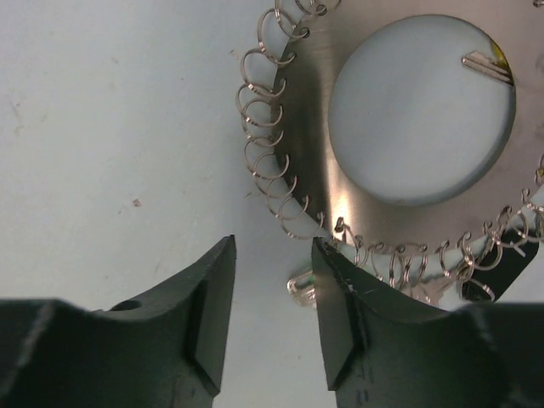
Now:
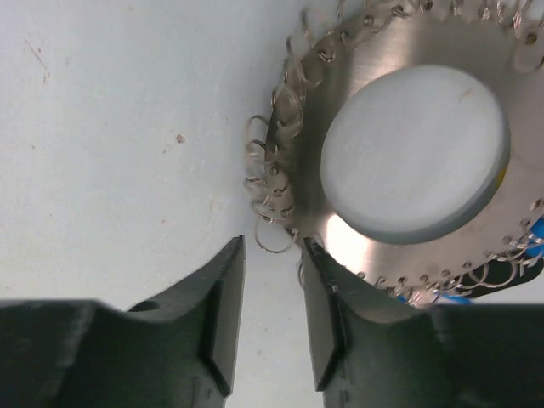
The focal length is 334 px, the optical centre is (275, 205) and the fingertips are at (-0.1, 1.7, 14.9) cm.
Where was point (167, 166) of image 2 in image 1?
[120, 225]
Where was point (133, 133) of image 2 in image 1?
[92, 191]
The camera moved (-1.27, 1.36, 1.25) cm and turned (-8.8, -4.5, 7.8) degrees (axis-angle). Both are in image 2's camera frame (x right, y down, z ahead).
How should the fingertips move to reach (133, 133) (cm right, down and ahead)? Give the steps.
In image 1: (92, 191)
Lens distortion: small
Without the rotation = (92, 191) rotated by (8.8, 4.5, -7.8) degrees = (119, 163)
Disparity in y = 163 - 133 = 30 px
Pixels from centre = 163 - 205 = -42 px
Depth = (focal length * move down - pixels from centre * move ahead) / disparity = (334 * 1.36 - (-42) * 1.25) / 30 = (454.24 - (-52.5)) / 30 = 506.74 / 30 = 16.9 cm
Right of the camera = (x - centre x) * depth / focal length = (133 - 275) * 16.9 / 334 = -7.2 cm
Down from the camera = (y - centre y) * depth / focal length = (133 - 205) * 16.9 / 334 = -3.6 cm
From the fingertips = (right, down, depth) - fingertips = (-7.2, -3.6, 16.9) - (-0.1, 1.7, 14.9) = (-7.1, -5.3, 2.0) cm
Between the fingers? no
